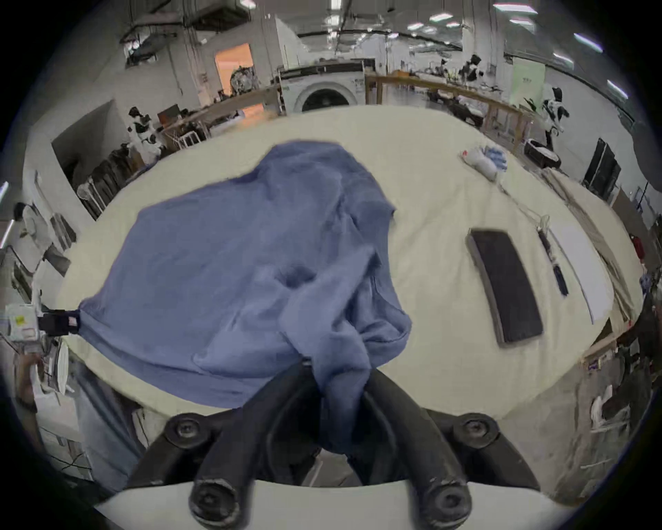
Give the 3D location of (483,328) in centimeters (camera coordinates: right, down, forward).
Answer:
(16.7, 6.9, 16.5)

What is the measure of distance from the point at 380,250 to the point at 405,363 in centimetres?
13.0

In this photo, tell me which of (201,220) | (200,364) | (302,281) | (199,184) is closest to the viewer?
(200,364)

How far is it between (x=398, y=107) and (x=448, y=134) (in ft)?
1.400

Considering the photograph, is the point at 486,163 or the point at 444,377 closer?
the point at 444,377

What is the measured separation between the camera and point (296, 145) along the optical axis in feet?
1.176

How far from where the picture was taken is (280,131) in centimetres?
59.7

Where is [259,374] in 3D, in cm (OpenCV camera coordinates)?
(-5.7, 8.7, 13.5)

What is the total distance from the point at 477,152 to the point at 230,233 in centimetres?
56.2

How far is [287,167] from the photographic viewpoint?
339 mm

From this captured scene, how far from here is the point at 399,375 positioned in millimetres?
158

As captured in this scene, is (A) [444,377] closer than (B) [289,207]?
Yes

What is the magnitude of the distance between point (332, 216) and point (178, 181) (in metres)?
0.588

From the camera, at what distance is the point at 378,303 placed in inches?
7.56

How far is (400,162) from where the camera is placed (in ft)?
1.193

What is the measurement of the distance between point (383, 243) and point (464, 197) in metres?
0.201

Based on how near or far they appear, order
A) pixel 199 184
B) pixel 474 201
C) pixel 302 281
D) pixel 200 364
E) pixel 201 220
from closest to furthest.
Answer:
pixel 200 364
pixel 302 281
pixel 474 201
pixel 201 220
pixel 199 184

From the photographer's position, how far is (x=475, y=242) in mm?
217

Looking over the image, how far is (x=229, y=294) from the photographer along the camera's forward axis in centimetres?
22.2

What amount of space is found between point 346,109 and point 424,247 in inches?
34.61

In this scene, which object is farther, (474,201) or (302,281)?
(474,201)

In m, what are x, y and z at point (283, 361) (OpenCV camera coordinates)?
(-0.037, 0.074, 0.136)

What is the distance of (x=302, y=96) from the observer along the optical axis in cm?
103.7
